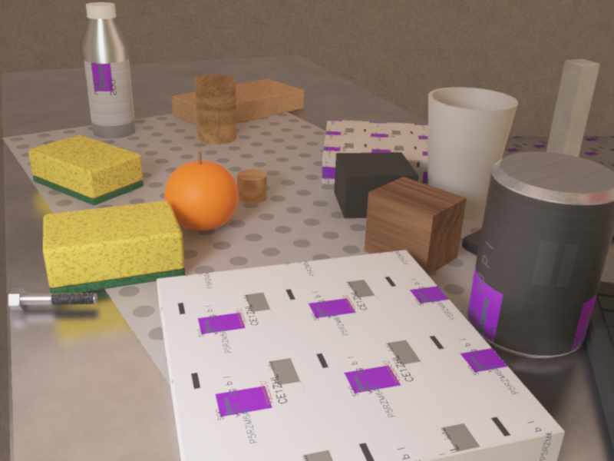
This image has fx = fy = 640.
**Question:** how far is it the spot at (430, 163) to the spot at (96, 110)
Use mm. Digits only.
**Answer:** 388

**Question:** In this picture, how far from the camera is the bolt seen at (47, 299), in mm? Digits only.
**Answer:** 421

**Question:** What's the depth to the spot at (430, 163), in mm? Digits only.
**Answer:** 564

